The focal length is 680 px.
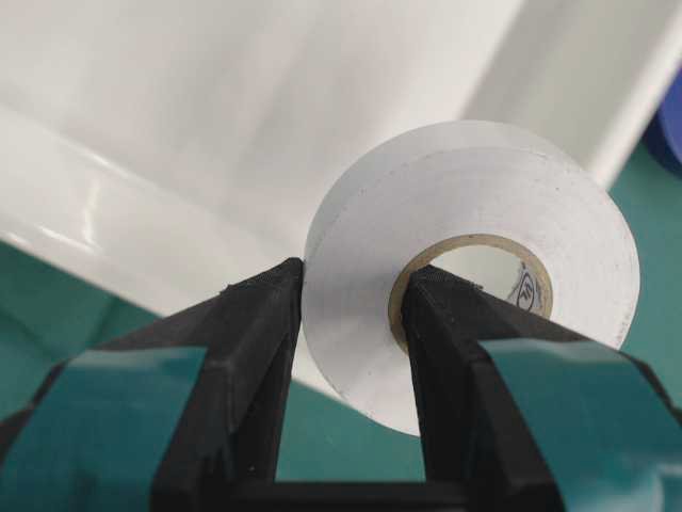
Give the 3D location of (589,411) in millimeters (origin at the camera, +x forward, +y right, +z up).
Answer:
(73, 28, -17)

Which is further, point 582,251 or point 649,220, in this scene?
point 649,220

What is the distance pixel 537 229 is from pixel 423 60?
0.112m

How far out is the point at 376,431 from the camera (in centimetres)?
25.4

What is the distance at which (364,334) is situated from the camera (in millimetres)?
142

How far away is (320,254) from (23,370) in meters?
0.149

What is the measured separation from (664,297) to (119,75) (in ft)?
0.691

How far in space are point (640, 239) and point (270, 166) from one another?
13.8cm

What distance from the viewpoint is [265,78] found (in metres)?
0.221

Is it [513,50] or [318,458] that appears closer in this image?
[513,50]

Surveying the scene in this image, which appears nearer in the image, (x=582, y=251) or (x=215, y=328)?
(x=215, y=328)

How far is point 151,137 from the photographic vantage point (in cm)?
22.2

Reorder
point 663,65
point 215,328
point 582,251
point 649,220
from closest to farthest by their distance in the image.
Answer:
1. point 215,328
2. point 582,251
3. point 663,65
4. point 649,220

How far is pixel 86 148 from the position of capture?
0.724 feet

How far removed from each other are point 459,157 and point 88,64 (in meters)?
0.142

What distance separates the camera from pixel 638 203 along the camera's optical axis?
24.6 cm

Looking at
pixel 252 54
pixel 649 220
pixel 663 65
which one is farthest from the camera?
pixel 649 220

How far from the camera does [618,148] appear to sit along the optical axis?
0.197m

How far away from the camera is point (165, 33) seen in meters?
0.216

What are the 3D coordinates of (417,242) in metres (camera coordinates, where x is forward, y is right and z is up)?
(0.132, 0.017, 0.002)

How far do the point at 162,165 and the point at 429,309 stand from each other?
135 mm

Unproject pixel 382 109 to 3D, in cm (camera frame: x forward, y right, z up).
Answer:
(22.8, 1.8, 4.8)

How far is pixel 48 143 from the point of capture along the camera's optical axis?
0.218 meters
